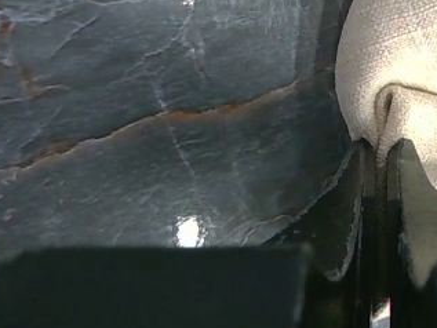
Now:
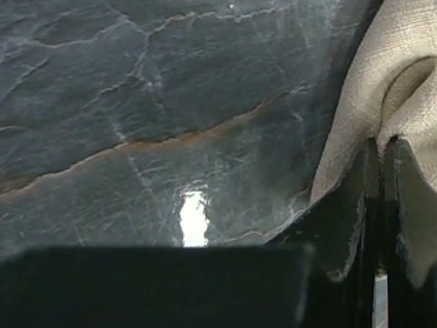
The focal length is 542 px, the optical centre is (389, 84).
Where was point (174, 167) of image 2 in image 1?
[211, 140]
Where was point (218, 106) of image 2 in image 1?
[257, 79]
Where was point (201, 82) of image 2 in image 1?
[242, 51]
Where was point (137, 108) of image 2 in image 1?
[179, 75]
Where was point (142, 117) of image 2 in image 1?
[184, 85]
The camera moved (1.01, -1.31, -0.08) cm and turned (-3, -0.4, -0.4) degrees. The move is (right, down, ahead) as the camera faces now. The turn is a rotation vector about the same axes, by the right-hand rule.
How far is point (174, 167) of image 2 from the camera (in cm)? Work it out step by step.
Match in image 1: (211, 140)
Lens distortion: small
With the camera's turn undone = (211, 140) rotated by (3, 0.4, 0.4) degrees = (216, 110)
Shift in y = 110 - 167 = -57 px
Pixels from centre = 110 - 84 = 26 px
Depth = (focal length * move down - pixels from centre * move ahead) / shift = (542 * (-1.31) - 26 * (-0.08)) / (-57) = (-710.02 - (-2.08)) / (-57) = -707.94 / (-57) = 12.4 cm
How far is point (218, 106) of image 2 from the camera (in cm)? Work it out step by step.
Match in image 1: (257, 79)
Lens distortion: small
With the camera's turn undone = (257, 79) rotated by (3, 0.4, 0.4) degrees = (261, 50)
Shift in y = 50 - 106 = -56 px
Pixels from centre = 50 - 84 = -34 px
Depth = (focal length * move down - pixels from centre * move ahead) / shift = (542 * (-1.31) - (-34) * (-0.08)) / (-56) = (-710.02 - 2.72) / (-56) = -712.74 / (-56) = 12.7 cm
